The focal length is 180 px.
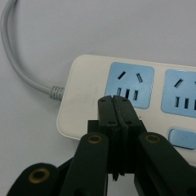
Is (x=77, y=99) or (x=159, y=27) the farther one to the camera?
(x=159, y=27)

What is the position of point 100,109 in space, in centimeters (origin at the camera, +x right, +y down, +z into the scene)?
(0.1, 0.6, 9.3)

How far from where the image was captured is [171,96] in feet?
0.421

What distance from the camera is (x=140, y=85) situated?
13.5 cm

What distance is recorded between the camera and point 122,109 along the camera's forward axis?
0.092m

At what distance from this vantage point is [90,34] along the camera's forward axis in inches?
7.59

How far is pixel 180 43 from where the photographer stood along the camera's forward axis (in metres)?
0.173

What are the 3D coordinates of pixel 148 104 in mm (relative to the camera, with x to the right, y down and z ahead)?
(37, 5, 130)

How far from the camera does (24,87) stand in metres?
0.187

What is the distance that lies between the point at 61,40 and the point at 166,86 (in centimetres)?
12.5

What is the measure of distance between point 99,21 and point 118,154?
16.1 centimetres

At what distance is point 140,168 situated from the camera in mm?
73

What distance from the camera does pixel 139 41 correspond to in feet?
0.593

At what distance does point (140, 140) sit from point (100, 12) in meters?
0.172

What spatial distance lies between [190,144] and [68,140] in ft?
0.329

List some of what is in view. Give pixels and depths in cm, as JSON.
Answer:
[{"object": "power strip", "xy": [88, 98], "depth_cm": 13.9}]

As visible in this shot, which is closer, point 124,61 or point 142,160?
point 142,160

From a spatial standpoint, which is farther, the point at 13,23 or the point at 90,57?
the point at 13,23
